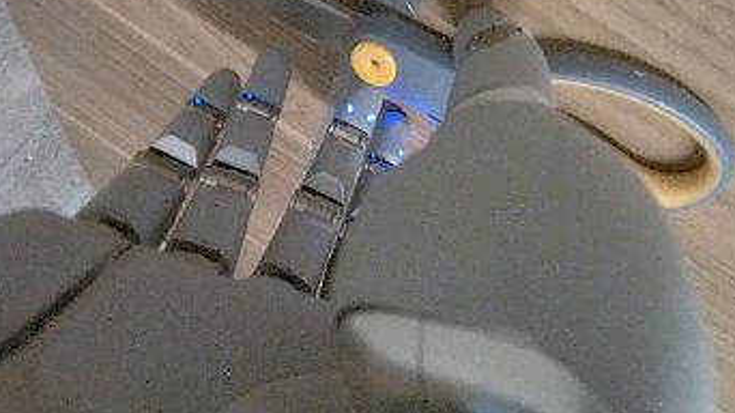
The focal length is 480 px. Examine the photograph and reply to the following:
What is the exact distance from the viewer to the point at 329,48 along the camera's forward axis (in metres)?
0.177

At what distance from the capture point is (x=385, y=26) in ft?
0.496

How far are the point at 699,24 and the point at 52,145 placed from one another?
1.480 feet

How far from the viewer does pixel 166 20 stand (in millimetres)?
214

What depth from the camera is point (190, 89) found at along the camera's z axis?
0.251 m

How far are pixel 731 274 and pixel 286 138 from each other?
0.190 meters

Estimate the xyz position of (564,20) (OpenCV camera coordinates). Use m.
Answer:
(0.055, -0.049, 0.134)

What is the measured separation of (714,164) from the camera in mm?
142

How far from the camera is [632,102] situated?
0.143m

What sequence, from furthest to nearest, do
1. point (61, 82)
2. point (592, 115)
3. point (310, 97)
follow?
point (61, 82) > point (310, 97) > point (592, 115)

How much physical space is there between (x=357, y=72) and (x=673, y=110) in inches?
3.59

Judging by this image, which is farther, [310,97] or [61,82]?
[61,82]

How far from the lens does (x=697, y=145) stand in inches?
5.68

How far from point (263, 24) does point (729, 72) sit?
15.3 centimetres

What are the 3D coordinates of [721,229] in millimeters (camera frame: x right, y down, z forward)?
(117, 6, 166)

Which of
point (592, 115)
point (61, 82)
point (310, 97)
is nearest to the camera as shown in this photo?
point (592, 115)

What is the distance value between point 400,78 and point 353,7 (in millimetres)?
32

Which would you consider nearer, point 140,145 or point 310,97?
point 310,97

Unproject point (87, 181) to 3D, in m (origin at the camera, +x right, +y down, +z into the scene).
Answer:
(-0.291, -0.024, 0.480)

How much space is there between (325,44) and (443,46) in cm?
4.8

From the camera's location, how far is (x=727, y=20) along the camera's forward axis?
11.7 cm

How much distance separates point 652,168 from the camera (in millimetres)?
157
